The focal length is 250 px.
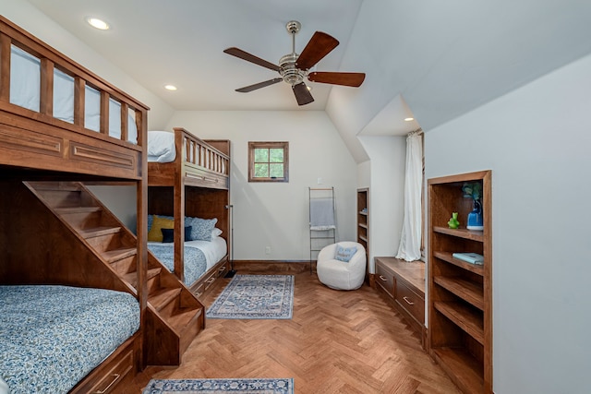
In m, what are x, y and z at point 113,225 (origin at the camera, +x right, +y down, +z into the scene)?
(-1.83, 0.29, 2.51)

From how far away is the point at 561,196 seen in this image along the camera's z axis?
1.10m

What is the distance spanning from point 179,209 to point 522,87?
113 inches

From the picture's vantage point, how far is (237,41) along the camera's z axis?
2.57m

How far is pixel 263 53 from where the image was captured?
2.75 metres

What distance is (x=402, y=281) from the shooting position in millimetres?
2830

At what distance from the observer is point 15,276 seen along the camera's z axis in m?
1.97

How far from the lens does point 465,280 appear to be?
2025 millimetres

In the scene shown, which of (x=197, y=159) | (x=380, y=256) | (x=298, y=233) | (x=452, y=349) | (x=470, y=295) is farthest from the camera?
(x=298, y=233)

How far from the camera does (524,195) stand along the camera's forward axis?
4.19 ft

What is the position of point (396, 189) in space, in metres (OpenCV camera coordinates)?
(1.52, -0.11, 3.76)

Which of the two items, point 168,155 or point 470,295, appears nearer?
point 470,295

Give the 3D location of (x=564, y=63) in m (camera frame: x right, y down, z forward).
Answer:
(1.14, -0.57, 1.06)

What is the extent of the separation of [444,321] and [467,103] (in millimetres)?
1734

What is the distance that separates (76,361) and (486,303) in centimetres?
232

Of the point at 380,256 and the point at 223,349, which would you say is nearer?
the point at 223,349

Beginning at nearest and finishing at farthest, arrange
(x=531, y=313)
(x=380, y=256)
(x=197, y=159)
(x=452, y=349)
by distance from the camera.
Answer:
(x=531, y=313)
(x=452, y=349)
(x=197, y=159)
(x=380, y=256)

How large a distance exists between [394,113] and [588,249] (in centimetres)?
213

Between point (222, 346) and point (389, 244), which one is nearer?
point (222, 346)

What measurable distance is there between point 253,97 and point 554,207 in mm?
3728

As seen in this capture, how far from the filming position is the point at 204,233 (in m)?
3.95

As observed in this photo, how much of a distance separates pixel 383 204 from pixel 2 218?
4037 millimetres

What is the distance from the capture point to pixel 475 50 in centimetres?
134
